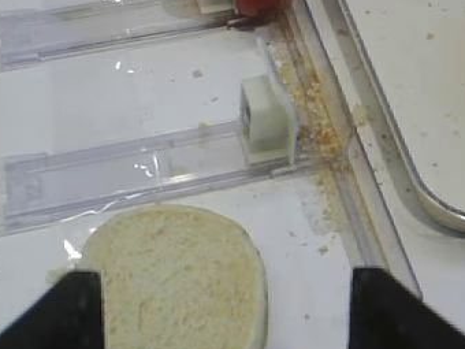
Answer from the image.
the holder at pixel <264, 119> L/R: right
the holder at pixel <264, 119> camera range: 29.7 centimeters
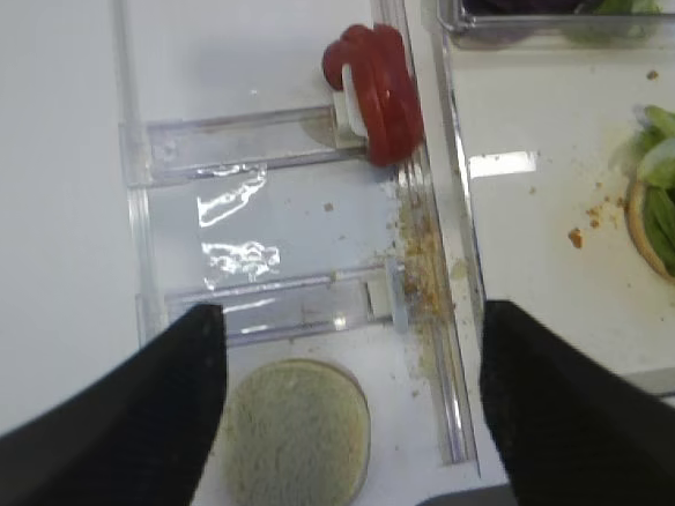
the pale round slice at pixel <294, 436> L/R: left
the pale round slice at pixel <294, 436> camera range: 31.9 centimeters
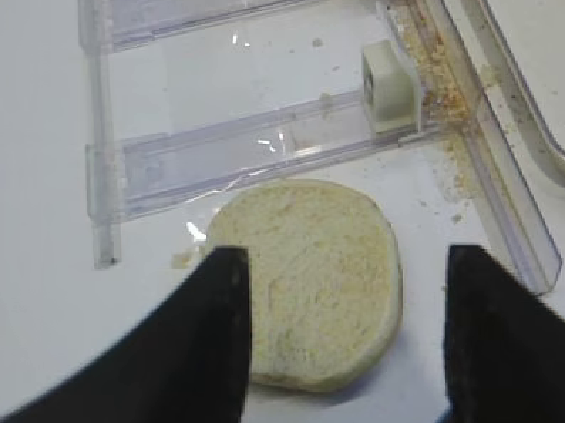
the empty white holder at pixel <389, 84> L/R: right
the empty white holder at pixel <389, 84> camera range: 29.6 centimeters
